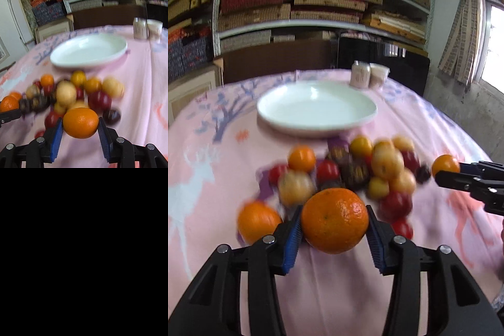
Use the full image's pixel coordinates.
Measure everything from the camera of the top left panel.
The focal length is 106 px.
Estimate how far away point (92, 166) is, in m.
0.12
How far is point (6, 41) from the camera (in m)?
1.01
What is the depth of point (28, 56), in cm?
50.6
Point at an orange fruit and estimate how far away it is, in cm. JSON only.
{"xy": [80, 123], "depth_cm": 10.2}
